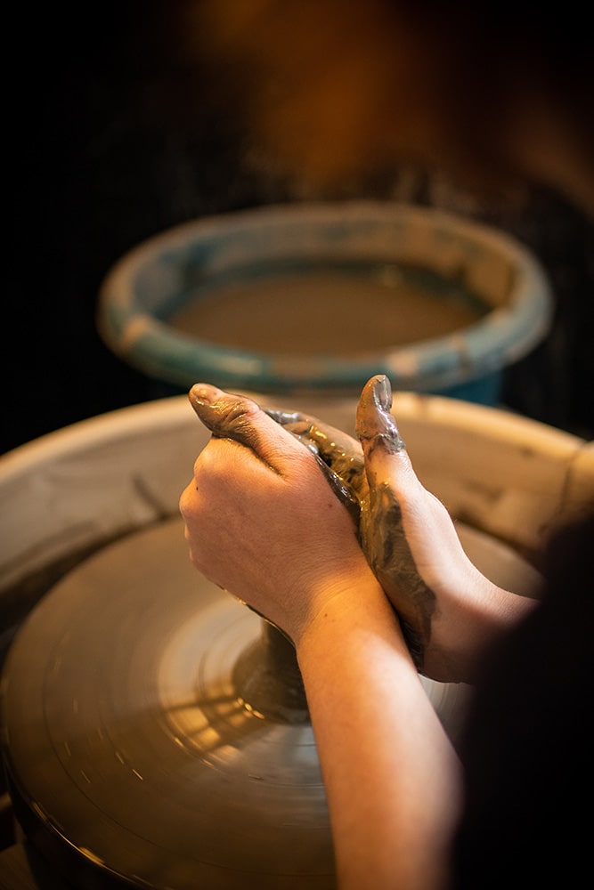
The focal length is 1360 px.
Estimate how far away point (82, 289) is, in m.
1.092
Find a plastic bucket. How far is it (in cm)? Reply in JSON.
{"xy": [329, 301], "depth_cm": 93.5}
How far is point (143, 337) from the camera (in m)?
0.791
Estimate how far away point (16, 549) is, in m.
0.660
